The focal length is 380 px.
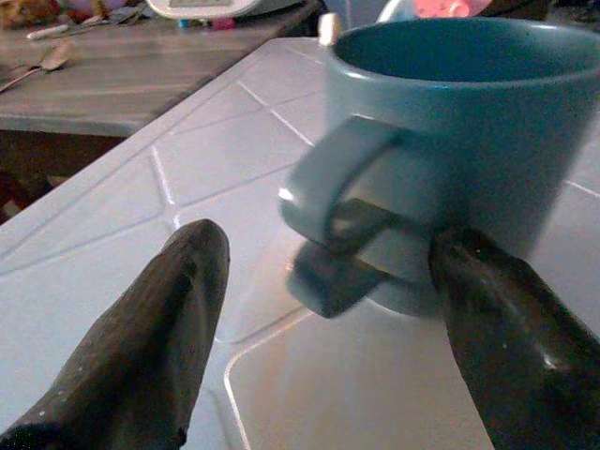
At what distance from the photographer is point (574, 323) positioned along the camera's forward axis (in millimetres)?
61

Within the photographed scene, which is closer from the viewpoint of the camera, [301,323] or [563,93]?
[563,93]

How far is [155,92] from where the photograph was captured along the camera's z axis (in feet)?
1.298

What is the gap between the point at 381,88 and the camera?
91mm

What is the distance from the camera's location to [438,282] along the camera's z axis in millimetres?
93

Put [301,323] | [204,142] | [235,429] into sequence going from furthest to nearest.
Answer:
[204,142] → [301,323] → [235,429]

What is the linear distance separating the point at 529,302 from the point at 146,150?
0.271 meters

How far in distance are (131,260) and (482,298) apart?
0.154 m

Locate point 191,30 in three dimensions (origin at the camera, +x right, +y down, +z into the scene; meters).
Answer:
(-0.186, -0.327, 0.651)

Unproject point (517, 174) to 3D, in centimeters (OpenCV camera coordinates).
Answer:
(5.6, -1.2, 9.7)

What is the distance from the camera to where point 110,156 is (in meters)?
0.281

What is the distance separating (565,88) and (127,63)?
0.555 metres

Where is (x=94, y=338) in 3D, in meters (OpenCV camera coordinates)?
(-0.033, 0.019, 0.060)

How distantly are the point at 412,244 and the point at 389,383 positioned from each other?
0.043 metres

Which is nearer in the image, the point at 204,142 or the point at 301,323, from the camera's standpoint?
the point at 301,323

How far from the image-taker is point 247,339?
0.435 ft

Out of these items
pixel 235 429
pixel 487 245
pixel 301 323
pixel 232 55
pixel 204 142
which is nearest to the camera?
pixel 487 245

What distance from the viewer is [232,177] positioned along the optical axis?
0.229 metres

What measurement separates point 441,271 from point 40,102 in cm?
48.4

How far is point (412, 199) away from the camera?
10.0 cm

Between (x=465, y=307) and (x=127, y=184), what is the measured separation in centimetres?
21.9

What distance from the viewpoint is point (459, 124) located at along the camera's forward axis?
0.088 meters

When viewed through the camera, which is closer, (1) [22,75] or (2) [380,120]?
(2) [380,120]
